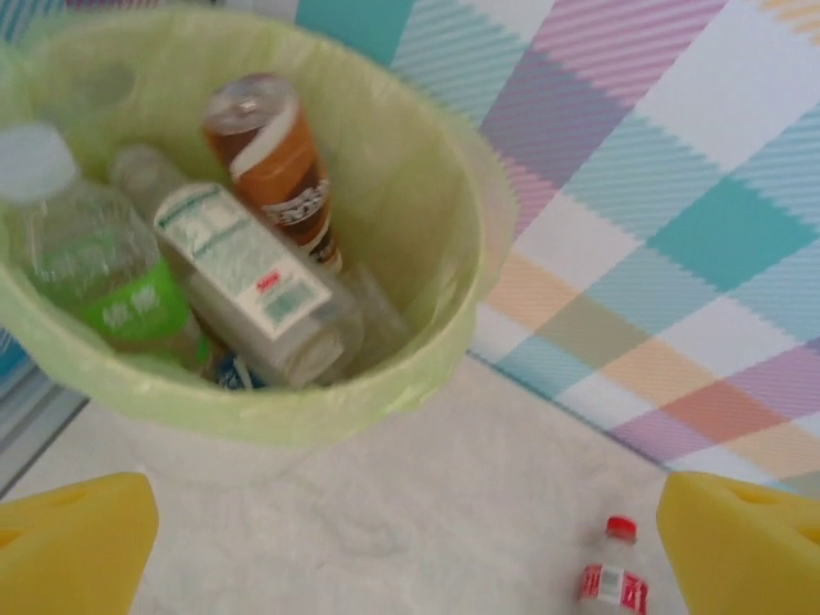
[request] After mirroring the image left-to-right, would the bottle at 279,310 sit to the right or left of the white cap at 39,167?
[reply] left
[request] For an arm entering from the right edge of the camera's view, which of the white cap at 39,167 or the bottle at 279,310 is first in line?
[reply] the bottle
